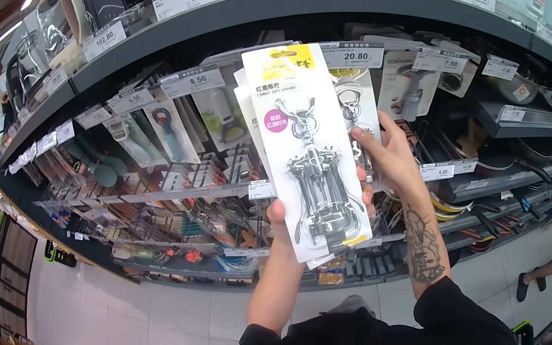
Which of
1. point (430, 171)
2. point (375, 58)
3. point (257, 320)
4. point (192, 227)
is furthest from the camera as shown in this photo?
point (192, 227)

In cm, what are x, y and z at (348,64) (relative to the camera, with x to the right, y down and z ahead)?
(9.5, -14.7, 26.9)

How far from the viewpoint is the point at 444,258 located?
301 mm

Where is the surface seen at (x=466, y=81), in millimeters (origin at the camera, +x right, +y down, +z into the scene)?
(452, -223, 365)

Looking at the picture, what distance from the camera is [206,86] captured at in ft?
0.999

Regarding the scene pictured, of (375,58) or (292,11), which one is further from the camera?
(375,58)

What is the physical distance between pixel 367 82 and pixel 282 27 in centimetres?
34.4

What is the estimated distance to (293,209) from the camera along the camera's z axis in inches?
9.03

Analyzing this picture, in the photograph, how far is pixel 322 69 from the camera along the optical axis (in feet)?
0.748

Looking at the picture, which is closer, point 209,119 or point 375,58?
point 375,58

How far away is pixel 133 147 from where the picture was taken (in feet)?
1.588

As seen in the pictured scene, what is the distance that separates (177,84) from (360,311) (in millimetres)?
785

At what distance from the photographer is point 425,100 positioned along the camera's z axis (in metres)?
0.391

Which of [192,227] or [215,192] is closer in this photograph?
[215,192]

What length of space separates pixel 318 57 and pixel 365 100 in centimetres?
13.2

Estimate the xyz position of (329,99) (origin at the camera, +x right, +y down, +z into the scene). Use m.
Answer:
(0.056, -0.078, 0.229)

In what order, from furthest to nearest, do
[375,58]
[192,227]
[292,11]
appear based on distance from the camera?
[192,227]
[375,58]
[292,11]

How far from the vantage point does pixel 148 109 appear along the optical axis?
407mm

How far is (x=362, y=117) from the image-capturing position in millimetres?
323

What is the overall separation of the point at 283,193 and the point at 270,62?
0.138 meters

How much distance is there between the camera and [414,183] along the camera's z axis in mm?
280

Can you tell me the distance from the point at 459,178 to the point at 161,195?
82.6 cm

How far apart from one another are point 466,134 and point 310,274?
45.49 inches
